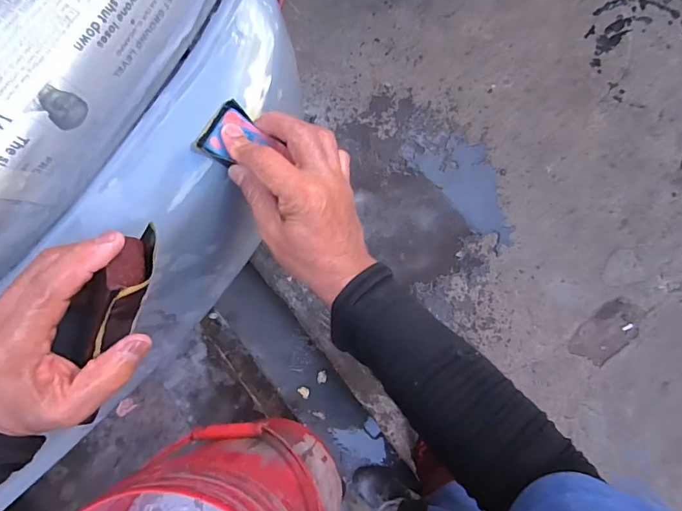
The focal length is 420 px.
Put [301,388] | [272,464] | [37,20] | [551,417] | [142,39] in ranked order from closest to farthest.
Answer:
[37,20] < [142,39] < [272,464] < [551,417] < [301,388]

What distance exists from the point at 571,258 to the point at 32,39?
1.292 metres

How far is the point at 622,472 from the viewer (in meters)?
1.145

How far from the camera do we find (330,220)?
12.11 inches

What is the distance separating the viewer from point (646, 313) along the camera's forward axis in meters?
1.160

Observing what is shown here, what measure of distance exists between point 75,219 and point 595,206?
132.4cm

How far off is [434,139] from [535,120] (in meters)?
0.334

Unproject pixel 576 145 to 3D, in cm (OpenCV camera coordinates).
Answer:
(75.8, -35.6, 125.3)

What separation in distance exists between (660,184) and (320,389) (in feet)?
4.162

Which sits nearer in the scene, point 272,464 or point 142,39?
point 142,39

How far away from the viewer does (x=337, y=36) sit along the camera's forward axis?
4.675 ft

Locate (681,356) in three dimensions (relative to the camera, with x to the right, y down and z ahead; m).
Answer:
(1.019, 0.305, 1.130)

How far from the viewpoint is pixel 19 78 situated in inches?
9.71

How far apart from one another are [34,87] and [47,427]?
195 mm

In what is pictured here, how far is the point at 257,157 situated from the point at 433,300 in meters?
1.017

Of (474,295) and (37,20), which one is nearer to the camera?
(37,20)

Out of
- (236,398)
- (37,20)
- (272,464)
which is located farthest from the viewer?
(236,398)

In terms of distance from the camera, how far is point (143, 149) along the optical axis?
324 millimetres

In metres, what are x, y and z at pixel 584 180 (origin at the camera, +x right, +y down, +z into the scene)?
(0.772, -0.237, 1.230)

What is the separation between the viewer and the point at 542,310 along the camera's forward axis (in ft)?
3.911

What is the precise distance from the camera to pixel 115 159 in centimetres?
31.9

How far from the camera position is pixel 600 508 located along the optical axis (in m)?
0.222

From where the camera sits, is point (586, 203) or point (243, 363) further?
point (586, 203)
